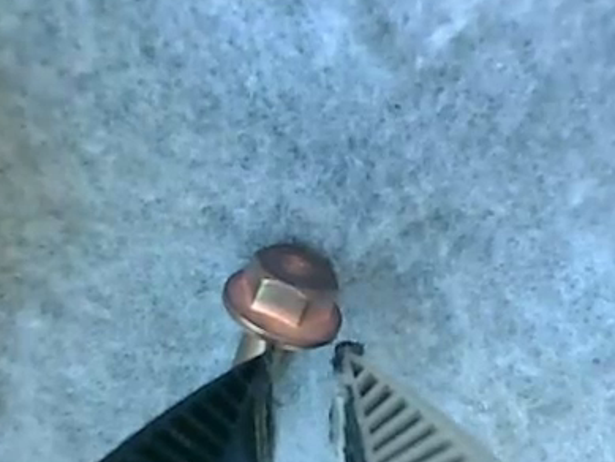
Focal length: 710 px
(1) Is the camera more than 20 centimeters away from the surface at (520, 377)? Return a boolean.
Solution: False
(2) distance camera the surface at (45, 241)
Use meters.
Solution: 0.121 meters
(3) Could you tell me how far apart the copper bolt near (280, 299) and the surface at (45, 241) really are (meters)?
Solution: 0.042 meters
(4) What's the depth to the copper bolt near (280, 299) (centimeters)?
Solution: 11.4 centimeters
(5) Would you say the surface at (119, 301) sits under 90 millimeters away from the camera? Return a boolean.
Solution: False
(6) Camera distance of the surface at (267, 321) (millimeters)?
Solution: 115 millimeters
